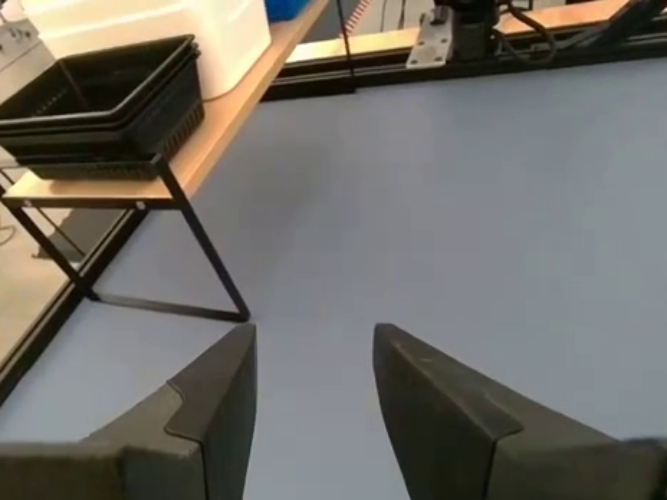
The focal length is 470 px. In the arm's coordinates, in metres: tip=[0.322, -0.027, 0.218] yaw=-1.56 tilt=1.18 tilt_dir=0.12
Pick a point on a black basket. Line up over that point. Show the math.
Black basket: at (95, 98)
Where the gripper would land: below the image
Offset right in the image ≈ -0.194 m
Offset up in the image ≈ 0.346 m
Image right, in the arm's axes = (cos(yaw), sin(yaw)) = (cos(-1.56), sin(-1.56)) = (0.011, -1.000)
Image up, in the arm's axes = (-sin(yaw), cos(yaw)) = (1.000, 0.011)
Move = offset right × image right + offset up × image up = -0.194 × (0.011, -1.000) + 0.346 × (1.000, 0.011) = (0.344, 0.198) m
Goal = tip + move = (0.322, -0.027) + (0.344, 0.198) = (0.666, 0.171) m
Distance to move = √(0.344² + 0.198²) = 0.397 m
Already lined up (within 0.02 m)? 0.397 ≥ 0.02, so no
